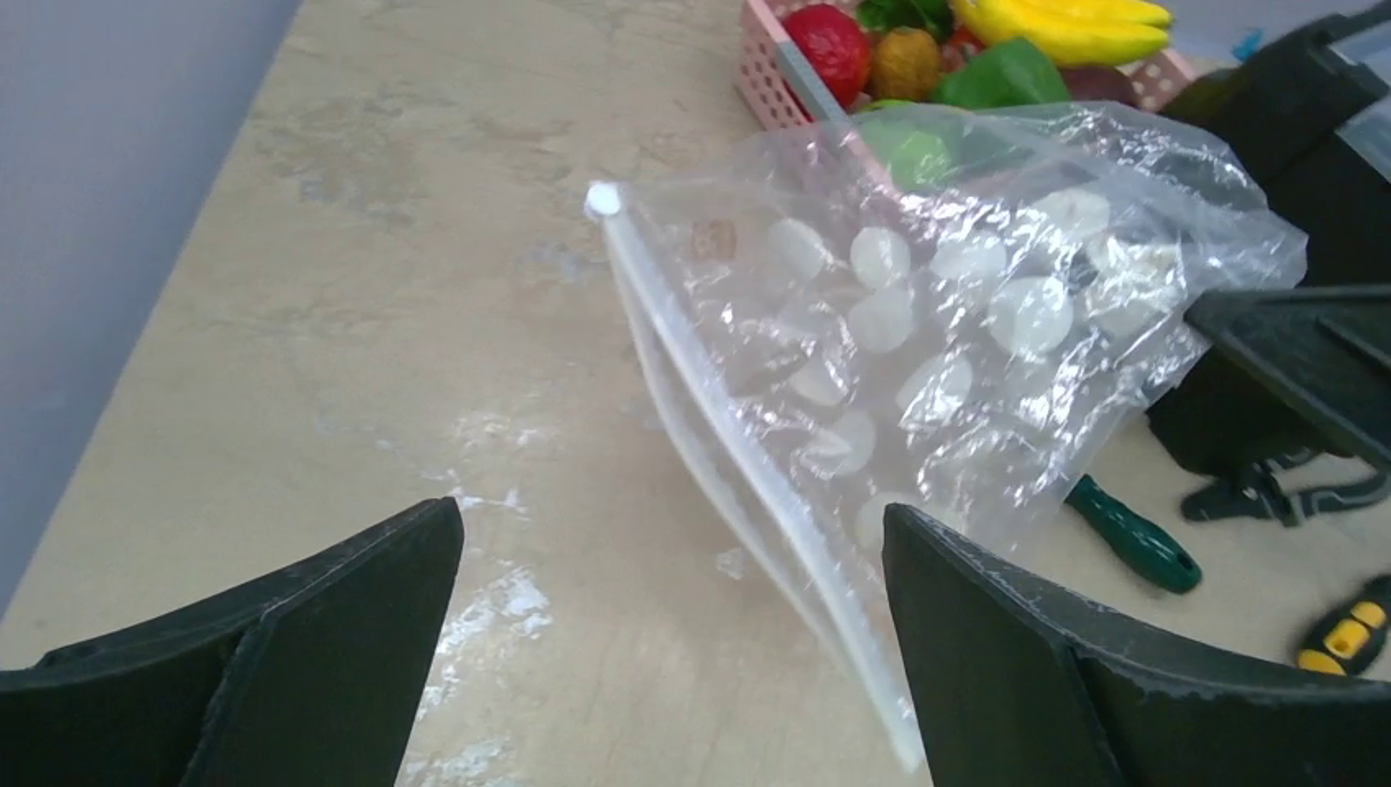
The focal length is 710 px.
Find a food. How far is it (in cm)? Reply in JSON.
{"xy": [906, 72], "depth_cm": 48.1}
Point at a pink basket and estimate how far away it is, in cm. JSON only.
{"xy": [775, 69], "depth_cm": 47.6}
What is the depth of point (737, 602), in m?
0.381
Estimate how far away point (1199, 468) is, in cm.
45.7
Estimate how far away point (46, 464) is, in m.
0.353
